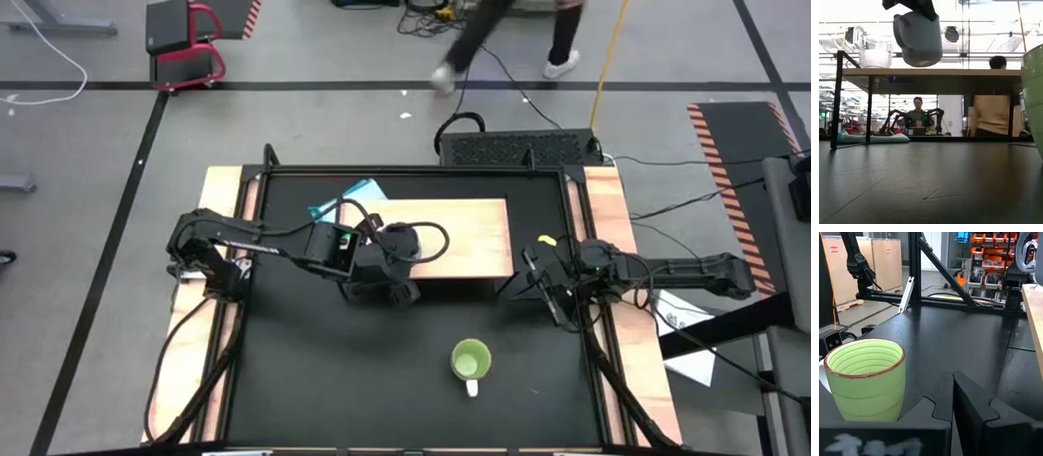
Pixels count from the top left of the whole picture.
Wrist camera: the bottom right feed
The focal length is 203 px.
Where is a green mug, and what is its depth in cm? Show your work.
Location: (865, 380)
Endpoints: (827, 380), (905, 380)
Apparent size = 905 - 827 = 78 px
Actual size ~ 8.6 cm
Depth = focal length * actual size / apparent size = 203 * 8.6 / 78 = 22.4 cm
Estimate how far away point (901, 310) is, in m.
0.765
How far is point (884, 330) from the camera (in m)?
0.623
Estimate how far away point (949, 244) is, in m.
4.119
